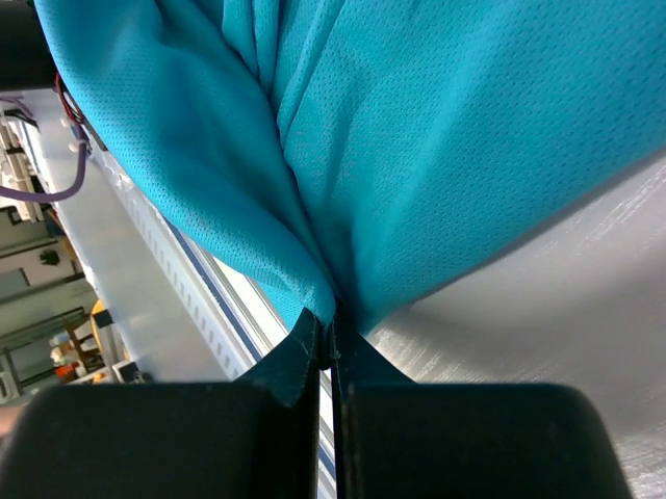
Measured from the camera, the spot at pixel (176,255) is 28 centimetres away.
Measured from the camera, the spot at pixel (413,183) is 11 centimetres away.
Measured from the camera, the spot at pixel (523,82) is 8 centimetres away.
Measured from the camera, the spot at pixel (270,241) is 13 centimetres away.
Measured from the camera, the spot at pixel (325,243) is 14 centimetres away.
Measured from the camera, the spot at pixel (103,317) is 67 centimetres away.
